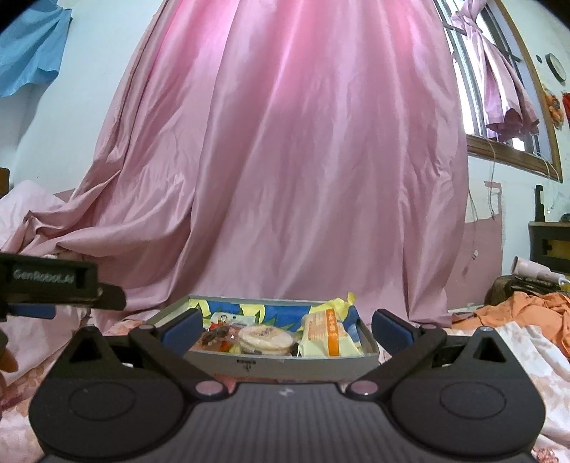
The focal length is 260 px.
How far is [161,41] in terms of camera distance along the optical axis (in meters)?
0.512

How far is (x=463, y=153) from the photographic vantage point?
57.5 centimetres

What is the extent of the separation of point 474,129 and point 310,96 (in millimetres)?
745

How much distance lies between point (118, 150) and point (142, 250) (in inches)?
10.59

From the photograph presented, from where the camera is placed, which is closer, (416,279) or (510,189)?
(416,279)

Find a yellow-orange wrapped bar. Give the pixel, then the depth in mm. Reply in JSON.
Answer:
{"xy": [328, 337], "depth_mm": 317}

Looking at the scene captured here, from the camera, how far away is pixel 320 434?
0.136 feet

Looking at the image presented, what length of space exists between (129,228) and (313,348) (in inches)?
15.05

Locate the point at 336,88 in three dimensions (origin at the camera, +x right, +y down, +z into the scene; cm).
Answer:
(12.0, -38.8, 55.4)

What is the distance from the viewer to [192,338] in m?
0.109

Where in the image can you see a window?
(466, 77)

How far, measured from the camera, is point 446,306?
64.6 centimetres

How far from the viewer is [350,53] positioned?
0.546 meters

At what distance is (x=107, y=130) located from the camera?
479 mm

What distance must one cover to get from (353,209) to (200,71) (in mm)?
575

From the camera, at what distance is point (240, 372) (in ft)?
0.968

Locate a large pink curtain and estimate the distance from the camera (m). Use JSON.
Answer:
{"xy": [303, 160], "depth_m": 0.596}

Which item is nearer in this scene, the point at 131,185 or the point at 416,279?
the point at 131,185

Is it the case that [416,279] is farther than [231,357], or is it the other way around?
[416,279]

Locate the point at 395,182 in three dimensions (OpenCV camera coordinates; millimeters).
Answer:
(297, -178, 670)
